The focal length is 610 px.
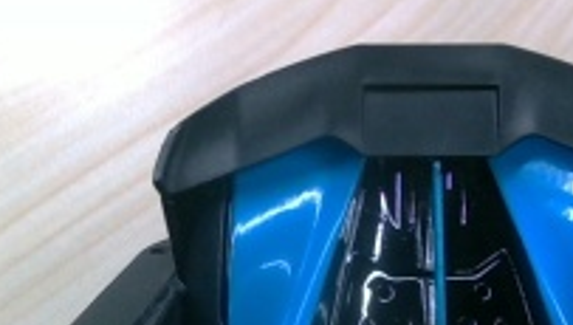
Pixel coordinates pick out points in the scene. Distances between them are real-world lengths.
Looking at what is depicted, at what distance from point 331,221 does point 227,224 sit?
1.3 centimetres

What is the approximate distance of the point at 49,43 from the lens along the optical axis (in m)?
0.25

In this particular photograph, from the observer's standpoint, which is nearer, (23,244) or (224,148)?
(224,148)

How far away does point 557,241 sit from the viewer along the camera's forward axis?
70mm

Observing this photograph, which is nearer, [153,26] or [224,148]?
[224,148]

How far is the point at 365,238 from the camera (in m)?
0.07

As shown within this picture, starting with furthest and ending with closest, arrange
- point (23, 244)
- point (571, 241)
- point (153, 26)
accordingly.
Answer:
point (153, 26) > point (23, 244) > point (571, 241)

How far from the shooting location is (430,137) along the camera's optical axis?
73 millimetres

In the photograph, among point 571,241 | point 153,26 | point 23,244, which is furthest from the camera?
point 153,26

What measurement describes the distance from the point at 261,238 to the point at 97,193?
0.15m

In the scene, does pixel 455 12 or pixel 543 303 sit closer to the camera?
pixel 543 303

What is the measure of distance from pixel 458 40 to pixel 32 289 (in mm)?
184

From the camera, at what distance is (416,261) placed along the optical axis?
73 millimetres

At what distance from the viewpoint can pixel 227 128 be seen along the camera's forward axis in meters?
0.08

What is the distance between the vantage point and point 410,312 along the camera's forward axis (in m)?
0.07

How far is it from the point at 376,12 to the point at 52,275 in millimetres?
162

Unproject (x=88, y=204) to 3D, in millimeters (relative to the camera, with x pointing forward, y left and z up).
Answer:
(211, 65, -15)

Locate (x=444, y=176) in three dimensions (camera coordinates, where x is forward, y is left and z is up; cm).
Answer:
(7.3, -1.9, -0.2)

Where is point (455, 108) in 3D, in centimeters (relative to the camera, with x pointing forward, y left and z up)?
(7.3, -2.0, 0.6)

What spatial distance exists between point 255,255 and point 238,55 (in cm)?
18.1

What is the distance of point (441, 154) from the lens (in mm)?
72

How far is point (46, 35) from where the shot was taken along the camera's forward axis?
0.25m

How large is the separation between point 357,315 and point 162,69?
0.19 meters
